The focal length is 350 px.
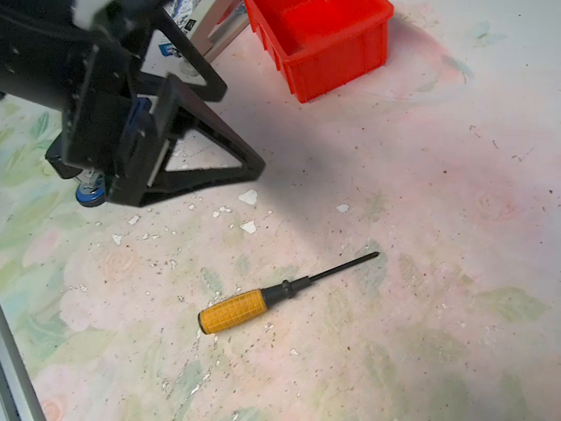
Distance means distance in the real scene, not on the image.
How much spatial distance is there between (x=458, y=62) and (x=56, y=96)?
405 millimetres

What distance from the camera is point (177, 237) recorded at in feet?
1.228

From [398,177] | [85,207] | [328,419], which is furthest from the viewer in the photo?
[85,207]

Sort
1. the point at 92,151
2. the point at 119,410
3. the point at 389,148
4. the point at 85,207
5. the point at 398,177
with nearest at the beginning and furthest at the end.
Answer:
1. the point at 92,151
2. the point at 119,410
3. the point at 398,177
4. the point at 389,148
5. the point at 85,207

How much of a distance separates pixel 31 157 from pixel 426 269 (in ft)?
1.652

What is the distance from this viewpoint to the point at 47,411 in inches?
12.15

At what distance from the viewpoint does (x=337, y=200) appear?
1.146ft

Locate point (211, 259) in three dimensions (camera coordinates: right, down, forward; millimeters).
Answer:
(-64, 47, 350)

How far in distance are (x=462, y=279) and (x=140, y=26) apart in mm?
271

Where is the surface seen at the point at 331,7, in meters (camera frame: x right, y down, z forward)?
(0.077, -0.263, 0.522)

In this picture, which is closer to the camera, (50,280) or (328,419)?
(328,419)

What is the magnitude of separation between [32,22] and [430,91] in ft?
1.184

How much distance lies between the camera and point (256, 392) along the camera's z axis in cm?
26.8

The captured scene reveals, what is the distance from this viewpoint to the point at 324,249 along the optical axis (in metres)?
0.323

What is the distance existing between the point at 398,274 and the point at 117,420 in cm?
25.7

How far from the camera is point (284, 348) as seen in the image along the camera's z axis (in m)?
0.282

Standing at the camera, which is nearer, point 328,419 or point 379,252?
point 328,419

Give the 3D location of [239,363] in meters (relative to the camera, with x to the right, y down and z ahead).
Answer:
(-0.032, 0.119, 0.285)

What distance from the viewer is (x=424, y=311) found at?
26.7cm

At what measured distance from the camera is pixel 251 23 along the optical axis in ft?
1.670

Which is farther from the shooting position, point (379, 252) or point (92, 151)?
point (379, 252)

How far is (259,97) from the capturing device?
0.463m

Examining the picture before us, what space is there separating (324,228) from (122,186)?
0.186 m
